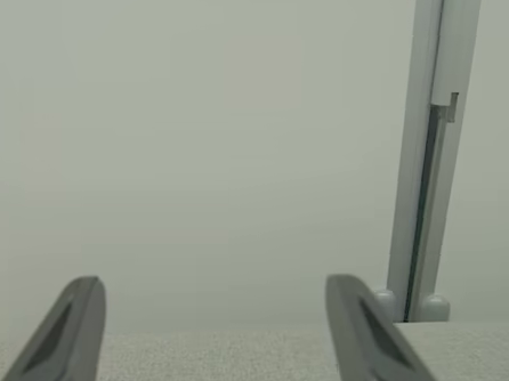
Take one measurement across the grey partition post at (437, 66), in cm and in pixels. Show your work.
Physical span: about 6.6 cm
Edge pixels: (411, 63), (469, 70)
Span in the image = sqrt((469 - 411)^2 + (70 - 63)^2) = 58 px
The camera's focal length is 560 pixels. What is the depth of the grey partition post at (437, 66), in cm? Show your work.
Distance from the camera = focal length * physical span / span in the image = 560 * 6.6 / 58 = 63.7 cm
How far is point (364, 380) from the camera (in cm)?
8.3
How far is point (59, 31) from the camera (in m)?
0.634
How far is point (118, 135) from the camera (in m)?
0.682
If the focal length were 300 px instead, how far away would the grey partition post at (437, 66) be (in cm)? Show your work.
Distance from the camera = focal length * physical span / span in the image = 300 * 6.6 / 58 = 34.1 cm
